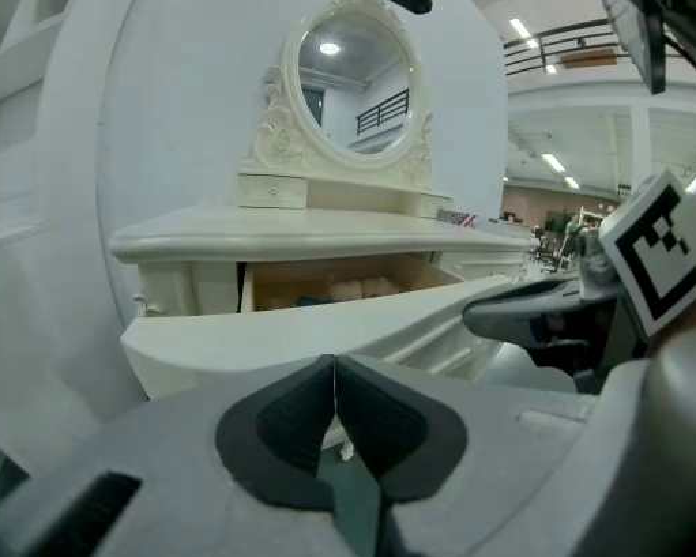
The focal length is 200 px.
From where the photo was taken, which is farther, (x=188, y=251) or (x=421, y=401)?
(x=188, y=251)

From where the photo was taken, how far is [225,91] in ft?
1.263

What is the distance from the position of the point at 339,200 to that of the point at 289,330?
0.524 meters

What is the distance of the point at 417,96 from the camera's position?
1.962 ft

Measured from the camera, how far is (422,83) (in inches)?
22.52

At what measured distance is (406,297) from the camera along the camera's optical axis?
0.166 m

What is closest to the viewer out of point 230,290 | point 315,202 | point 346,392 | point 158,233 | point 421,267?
point 346,392

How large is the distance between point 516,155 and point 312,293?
598.8 cm

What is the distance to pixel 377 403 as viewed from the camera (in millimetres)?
78

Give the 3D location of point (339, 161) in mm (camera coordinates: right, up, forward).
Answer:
(-22, 366, 580)

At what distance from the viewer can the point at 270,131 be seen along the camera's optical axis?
463mm

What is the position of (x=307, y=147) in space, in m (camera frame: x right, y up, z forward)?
(-0.118, 0.386, 0.528)

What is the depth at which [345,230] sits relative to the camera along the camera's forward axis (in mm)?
253

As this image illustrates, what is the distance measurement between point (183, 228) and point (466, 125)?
3.788ft

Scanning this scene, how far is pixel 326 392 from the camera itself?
3.93 inches

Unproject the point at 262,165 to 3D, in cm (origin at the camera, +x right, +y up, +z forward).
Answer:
(-23.9, 31.5, 49.4)

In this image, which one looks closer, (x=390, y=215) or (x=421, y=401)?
(x=421, y=401)

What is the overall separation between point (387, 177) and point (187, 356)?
739 mm

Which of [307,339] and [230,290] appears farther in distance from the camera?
[230,290]

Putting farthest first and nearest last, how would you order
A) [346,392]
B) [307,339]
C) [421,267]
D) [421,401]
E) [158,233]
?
1. [421,267]
2. [158,233]
3. [307,339]
4. [346,392]
5. [421,401]

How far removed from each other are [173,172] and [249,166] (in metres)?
0.230

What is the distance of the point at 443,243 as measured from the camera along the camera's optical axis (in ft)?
1.092

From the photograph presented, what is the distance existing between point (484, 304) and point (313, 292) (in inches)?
10.49
